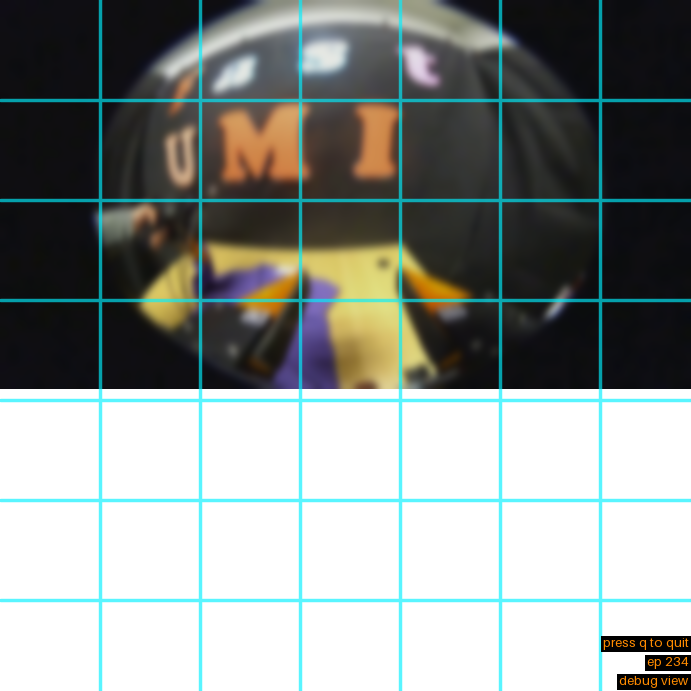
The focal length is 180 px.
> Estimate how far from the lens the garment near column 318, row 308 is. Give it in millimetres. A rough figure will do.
379
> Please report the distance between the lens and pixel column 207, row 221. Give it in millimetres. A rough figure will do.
615
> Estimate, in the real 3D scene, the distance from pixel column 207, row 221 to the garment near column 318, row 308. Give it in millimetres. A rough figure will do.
660
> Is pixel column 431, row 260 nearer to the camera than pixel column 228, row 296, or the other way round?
pixel column 228, row 296
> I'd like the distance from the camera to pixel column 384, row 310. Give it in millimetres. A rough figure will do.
387
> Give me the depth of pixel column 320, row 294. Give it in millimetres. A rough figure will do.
451
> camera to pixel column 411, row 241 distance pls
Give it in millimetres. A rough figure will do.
778
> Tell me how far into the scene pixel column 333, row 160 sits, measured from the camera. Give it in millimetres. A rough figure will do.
573
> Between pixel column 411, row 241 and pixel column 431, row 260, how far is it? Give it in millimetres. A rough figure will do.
202
